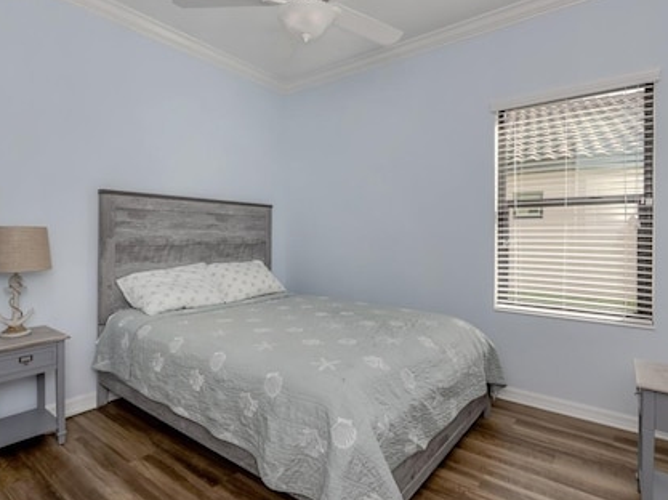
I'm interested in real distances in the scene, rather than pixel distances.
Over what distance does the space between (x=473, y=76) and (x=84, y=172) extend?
2.85 m

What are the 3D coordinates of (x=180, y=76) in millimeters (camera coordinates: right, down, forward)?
(-1244, -1399, 3336)

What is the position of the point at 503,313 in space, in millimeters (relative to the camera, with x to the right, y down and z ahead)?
(1230, 466, 2863)

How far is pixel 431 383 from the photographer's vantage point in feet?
6.25

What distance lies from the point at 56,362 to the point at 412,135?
290 cm

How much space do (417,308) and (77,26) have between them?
313 centimetres

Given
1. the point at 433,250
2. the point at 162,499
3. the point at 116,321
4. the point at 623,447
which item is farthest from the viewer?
the point at 433,250

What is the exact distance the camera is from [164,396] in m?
2.20

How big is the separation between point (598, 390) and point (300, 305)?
6.84 ft

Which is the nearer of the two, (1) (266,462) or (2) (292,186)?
(1) (266,462)

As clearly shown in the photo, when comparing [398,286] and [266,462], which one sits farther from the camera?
[398,286]

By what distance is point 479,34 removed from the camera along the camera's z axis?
2994mm

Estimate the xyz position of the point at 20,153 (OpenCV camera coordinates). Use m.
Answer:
(-1.89, -0.57, 2.47)

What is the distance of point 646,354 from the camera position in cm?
235

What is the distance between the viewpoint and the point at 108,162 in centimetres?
290

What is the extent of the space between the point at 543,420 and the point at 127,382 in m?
2.65

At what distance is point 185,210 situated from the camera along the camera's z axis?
3292mm

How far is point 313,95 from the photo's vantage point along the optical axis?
403cm

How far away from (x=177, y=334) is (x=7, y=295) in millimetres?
1078

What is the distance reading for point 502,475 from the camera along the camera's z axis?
1.97m

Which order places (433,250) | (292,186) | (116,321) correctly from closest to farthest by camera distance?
(116,321) < (433,250) < (292,186)

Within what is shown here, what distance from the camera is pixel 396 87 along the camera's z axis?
11.2 ft

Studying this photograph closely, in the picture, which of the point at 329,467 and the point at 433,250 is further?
the point at 433,250
